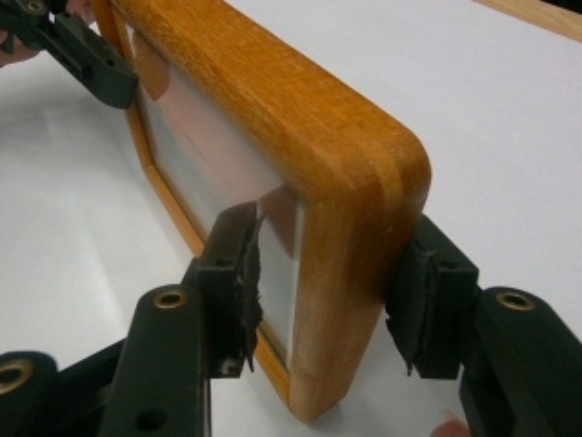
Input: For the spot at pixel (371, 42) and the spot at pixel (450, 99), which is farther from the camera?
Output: The spot at pixel (371, 42).
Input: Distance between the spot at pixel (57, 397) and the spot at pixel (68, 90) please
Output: 12.4 inches.
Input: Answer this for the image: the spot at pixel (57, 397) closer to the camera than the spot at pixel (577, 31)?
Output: Yes.
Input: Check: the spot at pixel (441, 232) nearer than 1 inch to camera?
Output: No.
